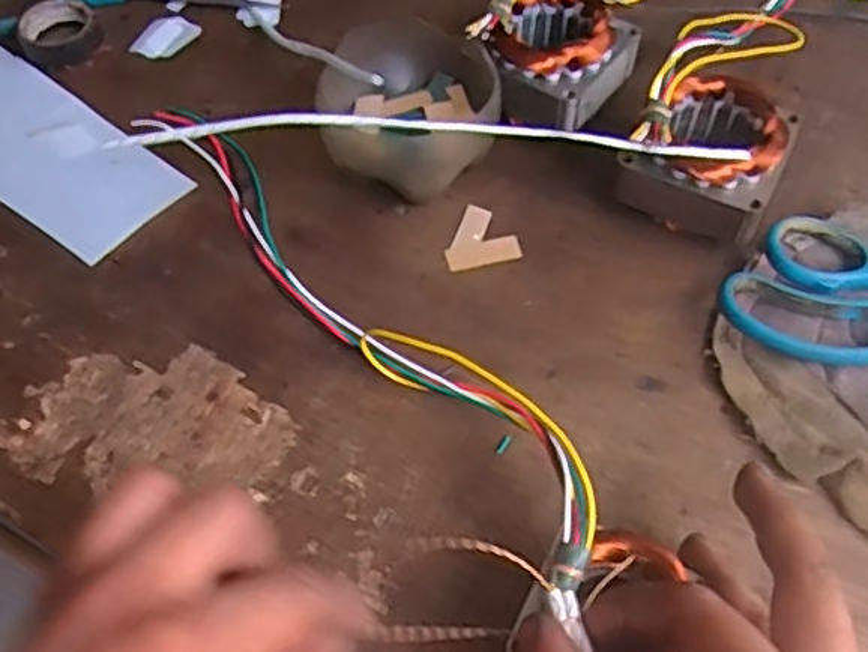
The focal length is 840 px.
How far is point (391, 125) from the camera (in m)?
0.398
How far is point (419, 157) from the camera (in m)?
0.425
